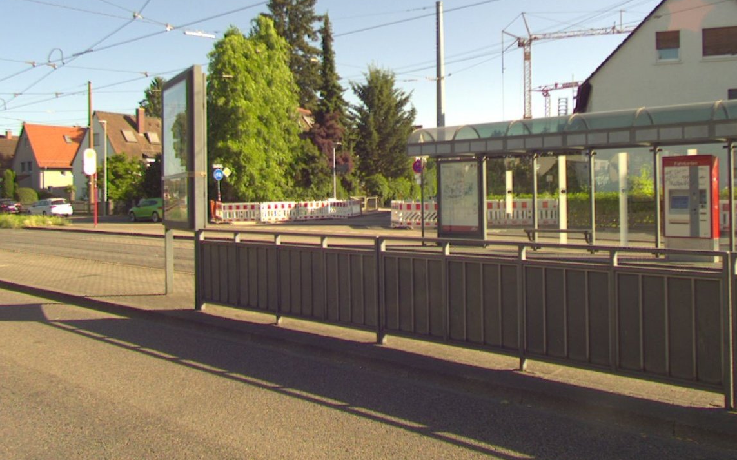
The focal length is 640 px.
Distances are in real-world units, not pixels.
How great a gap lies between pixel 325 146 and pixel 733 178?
3282 cm

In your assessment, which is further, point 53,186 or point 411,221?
point 53,186

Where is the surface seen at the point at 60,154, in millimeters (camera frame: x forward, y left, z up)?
(74819, 35875, 8596)

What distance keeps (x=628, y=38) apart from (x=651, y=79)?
2.19 m

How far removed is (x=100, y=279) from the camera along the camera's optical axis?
35.3ft

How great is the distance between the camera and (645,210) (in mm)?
23195

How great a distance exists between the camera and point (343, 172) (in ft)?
137

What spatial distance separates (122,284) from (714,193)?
10.6 meters

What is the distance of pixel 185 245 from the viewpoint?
64.4ft

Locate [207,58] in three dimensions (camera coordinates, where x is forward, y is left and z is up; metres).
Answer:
(37.71, 9.57, 9.95)

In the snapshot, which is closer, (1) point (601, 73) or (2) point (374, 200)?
(1) point (601, 73)

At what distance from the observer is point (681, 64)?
29.0 m

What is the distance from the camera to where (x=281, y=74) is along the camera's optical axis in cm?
4215

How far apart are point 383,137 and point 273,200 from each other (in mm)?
20950

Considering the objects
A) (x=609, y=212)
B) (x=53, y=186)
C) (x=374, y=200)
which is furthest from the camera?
(x=53, y=186)

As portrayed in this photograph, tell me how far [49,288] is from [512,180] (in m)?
10.2

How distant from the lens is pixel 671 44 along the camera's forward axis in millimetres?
29172

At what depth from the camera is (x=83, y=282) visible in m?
10.6

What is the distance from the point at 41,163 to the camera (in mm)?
72391

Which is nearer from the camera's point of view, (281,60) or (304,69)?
(281,60)

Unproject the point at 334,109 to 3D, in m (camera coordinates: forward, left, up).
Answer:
(48.45, 2.58, 8.97)

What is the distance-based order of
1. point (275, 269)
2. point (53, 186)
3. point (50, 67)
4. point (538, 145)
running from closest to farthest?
point (275, 269), point (538, 145), point (50, 67), point (53, 186)

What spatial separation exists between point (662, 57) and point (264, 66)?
23.4 meters
